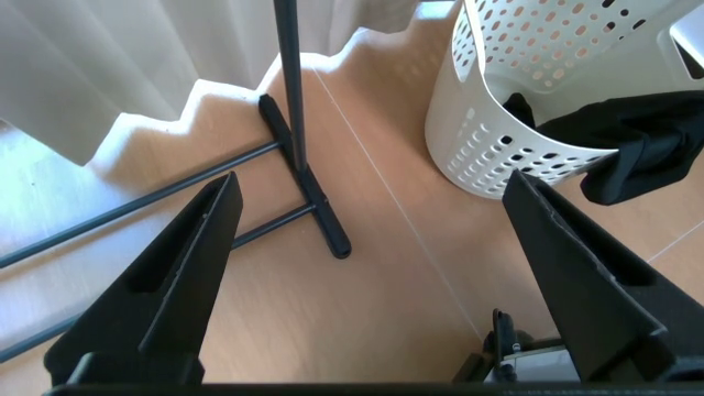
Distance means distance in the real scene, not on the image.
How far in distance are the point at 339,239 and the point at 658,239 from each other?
73.9cm

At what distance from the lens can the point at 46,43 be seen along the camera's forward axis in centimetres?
54.8

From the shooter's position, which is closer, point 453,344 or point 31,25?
point 31,25

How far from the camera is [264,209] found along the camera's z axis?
761 millimetres

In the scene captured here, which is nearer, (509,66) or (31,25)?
(31,25)

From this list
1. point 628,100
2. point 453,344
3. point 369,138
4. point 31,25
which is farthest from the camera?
point 369,138

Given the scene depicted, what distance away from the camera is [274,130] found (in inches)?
31.39

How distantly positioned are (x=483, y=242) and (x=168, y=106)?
72.1cm

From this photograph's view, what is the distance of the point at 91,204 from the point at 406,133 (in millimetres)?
692

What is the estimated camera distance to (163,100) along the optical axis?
0.709 m

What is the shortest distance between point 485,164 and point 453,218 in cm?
18.2

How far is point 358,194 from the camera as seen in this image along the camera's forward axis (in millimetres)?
791

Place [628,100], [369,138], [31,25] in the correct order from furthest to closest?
[369,138]
[628,100]
[31,25]

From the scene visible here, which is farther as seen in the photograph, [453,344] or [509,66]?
[509,66]

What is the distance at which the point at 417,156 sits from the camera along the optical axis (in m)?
0.833

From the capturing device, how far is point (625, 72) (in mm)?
685

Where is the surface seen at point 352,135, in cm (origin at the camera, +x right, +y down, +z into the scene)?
(0.5, -14.5, 83.5)

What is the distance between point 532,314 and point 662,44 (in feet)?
1.799

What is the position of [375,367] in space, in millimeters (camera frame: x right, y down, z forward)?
(48, 321, 680)

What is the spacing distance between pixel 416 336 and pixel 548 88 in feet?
2.098

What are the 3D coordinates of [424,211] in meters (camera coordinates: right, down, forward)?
(0.162, 0.029, 0.791)

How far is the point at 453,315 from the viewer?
2.380 ft

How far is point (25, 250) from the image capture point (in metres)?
0.676
